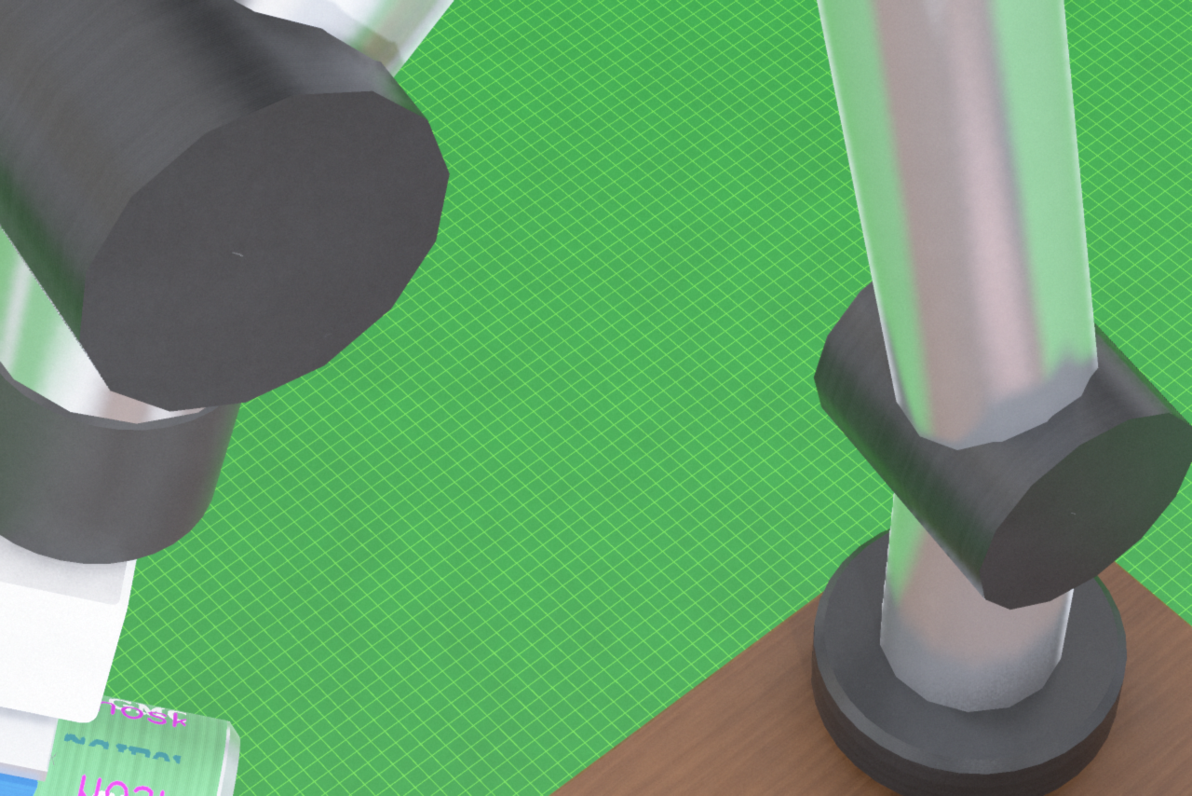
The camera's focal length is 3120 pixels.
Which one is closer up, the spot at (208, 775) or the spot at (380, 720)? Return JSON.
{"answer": "spot at (208, 775)"}

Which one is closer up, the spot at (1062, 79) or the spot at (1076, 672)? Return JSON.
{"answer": "spot at (1062, 79)"}

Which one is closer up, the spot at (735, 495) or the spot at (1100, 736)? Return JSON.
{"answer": "spot at (1100, 736)"}

